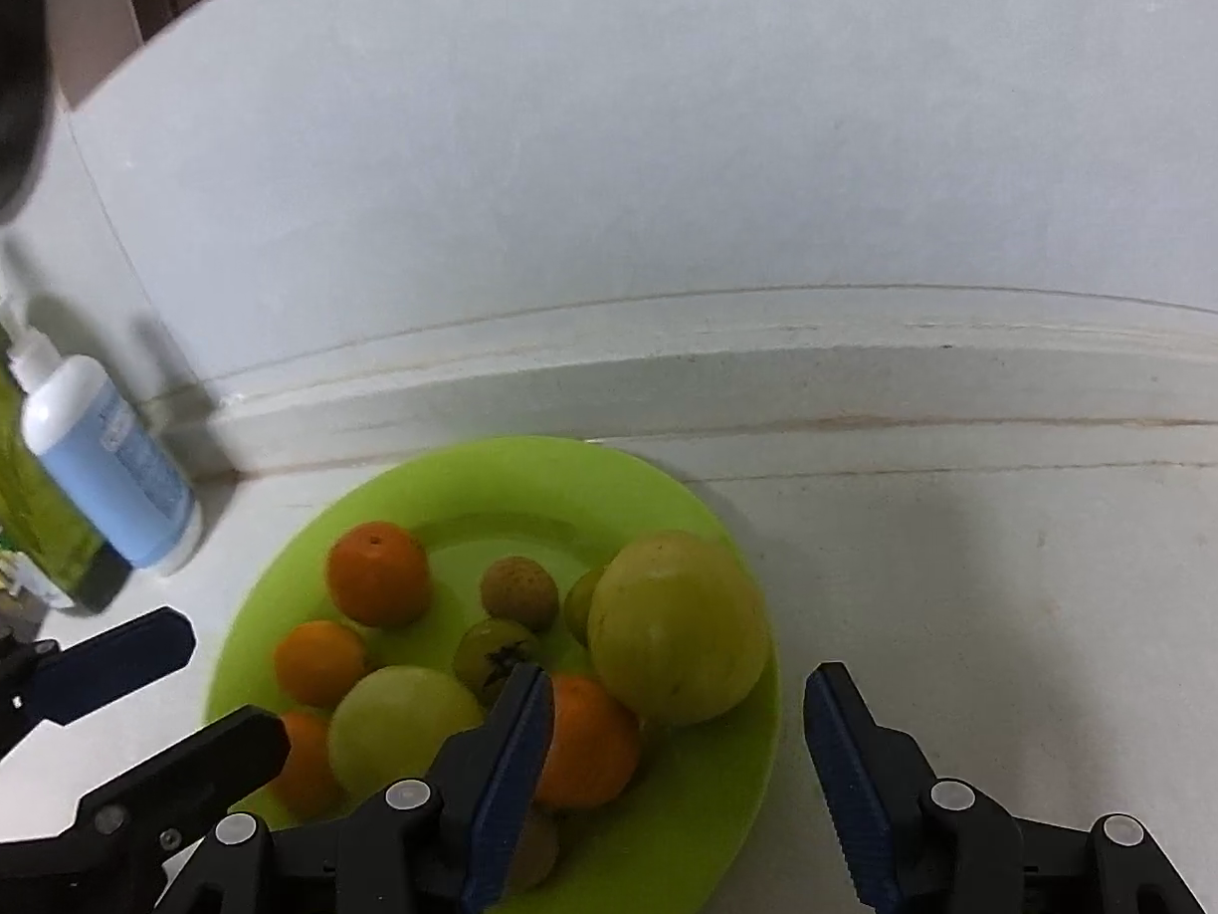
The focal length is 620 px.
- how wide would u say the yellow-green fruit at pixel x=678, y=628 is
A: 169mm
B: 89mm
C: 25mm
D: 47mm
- D
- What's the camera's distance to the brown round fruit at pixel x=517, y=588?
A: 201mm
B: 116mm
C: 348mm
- A
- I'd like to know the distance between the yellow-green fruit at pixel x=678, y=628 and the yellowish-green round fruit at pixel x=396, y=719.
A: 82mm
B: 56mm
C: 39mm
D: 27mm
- A
